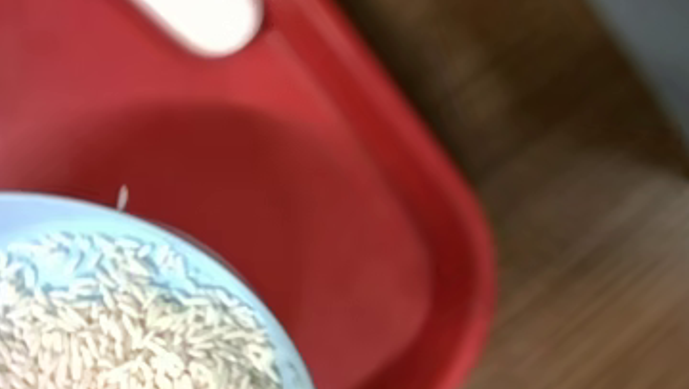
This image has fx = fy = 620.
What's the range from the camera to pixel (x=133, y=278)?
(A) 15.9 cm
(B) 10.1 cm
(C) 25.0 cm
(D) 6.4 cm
(A)
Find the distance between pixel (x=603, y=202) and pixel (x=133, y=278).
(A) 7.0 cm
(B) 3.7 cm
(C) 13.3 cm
(C)
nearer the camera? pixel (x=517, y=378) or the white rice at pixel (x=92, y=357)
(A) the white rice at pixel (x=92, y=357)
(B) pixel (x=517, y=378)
(A)
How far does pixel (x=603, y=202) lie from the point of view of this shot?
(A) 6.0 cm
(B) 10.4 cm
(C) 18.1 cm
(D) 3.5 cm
(C)
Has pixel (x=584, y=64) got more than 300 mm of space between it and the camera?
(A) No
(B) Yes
(A)
